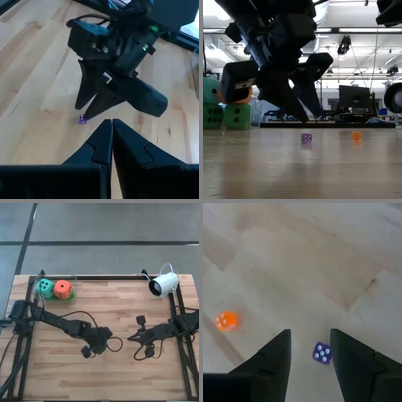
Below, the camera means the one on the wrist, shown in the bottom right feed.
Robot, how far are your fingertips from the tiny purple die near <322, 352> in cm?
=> 3.4 centimeters
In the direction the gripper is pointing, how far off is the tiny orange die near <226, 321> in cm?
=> 4.7 centimeters
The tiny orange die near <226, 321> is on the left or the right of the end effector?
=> Left
